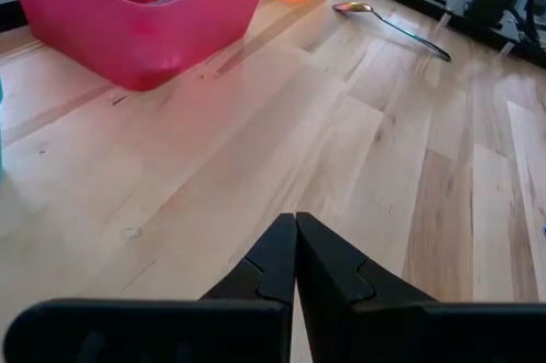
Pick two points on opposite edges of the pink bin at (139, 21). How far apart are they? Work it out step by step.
Real span ≈ 17.6 cm
Edge pixels: (31, 28), (246, 28)
Apparent span = 246 - 31 = 215 px
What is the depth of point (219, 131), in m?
0.247
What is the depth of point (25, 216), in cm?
16.6
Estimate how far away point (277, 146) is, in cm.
25.3
